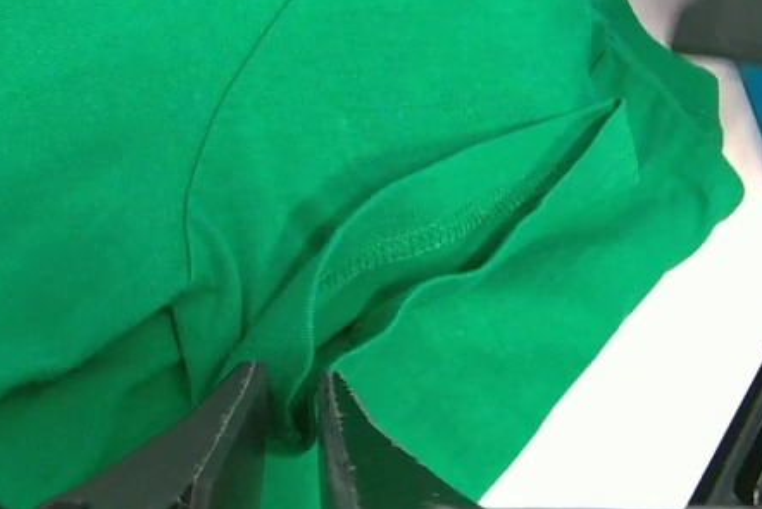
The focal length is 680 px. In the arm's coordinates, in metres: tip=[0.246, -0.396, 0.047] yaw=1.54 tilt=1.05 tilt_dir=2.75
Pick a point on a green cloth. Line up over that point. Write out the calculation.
Green cloth: pixel (111, 142)
Where the gripper would land: (265, 381)
Offset right in the image ≈ -0.034 m
Offset up in the image ≈ 0.056 m
Image right, in the arm's axes = (cos(yaw), sin(yaw)) = (cos(1.54), sin(1.54)) = (0.031, 1.000)
Image up, in the arm's axes = (-sin(yaw), cos(yaw)) = (-1.000, 0.031)
Move = offset right * image right + offset up * image up = -0.034 * (0.031, 1.000) + 0.056 * (-1.000, 0.031) = (-0.057, -0.032) m
Target = tip + move = (0.246, -0.396) + (-0.057, -0.032) = (0.189, -0.428) m
Length of the move = sqrt((-0.057)^2 + (-0.032)^2) = 0.065 m
Already lined up (within 0.02 m)? 0.065 >= 0.02, so no
